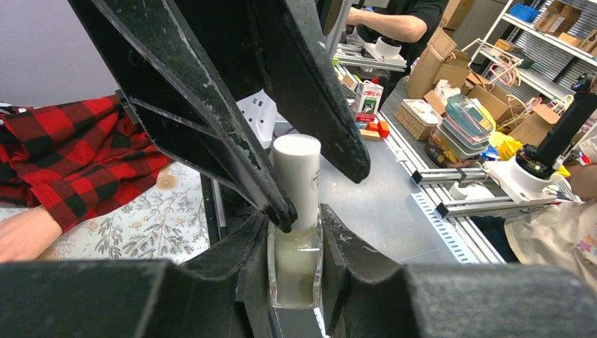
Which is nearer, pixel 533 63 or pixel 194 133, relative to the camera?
pixel 194 133

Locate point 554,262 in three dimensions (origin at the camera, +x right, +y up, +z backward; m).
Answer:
(0.632, -0.224, -0.743)

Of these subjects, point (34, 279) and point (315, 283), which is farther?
point (315, 283)

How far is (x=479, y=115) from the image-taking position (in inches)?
96.71

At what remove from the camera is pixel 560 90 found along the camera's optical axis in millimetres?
3204

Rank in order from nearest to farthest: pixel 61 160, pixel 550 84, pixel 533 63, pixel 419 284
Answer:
1. pixel 419 284
2. pixel 61 160
3. pixel 550 84
4. pixel 533 63

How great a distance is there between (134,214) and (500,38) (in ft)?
15.616

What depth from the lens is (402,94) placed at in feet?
10.965

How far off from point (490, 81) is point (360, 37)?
104.35 inches

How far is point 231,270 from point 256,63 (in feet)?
0.322

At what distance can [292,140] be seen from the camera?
0.330 ft

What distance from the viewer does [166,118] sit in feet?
0.424

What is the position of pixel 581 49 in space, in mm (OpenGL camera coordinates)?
(2848, 1239, -3033)

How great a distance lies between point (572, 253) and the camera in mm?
728

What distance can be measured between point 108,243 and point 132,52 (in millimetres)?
459

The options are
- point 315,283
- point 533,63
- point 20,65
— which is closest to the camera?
point 315,283

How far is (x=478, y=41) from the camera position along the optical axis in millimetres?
3853

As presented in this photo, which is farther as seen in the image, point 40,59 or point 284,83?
point 40,59

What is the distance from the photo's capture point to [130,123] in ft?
1.983

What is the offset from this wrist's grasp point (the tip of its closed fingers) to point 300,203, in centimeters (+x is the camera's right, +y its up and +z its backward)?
(0.3, 0.8, 4.6)

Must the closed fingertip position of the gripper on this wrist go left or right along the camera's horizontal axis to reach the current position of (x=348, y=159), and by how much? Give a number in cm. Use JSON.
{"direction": "right", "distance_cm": 1.9}

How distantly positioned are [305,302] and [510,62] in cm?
440.8

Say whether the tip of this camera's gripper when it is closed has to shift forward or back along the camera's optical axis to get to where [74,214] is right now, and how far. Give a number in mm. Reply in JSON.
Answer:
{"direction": "forward", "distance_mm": 298}

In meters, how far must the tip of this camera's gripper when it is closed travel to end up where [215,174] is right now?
0.048

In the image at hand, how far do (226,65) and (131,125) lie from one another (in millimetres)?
563

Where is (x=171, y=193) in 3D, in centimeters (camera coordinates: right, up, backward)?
(-24.1, -4.1, -56.6)

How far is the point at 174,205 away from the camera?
1.803ft
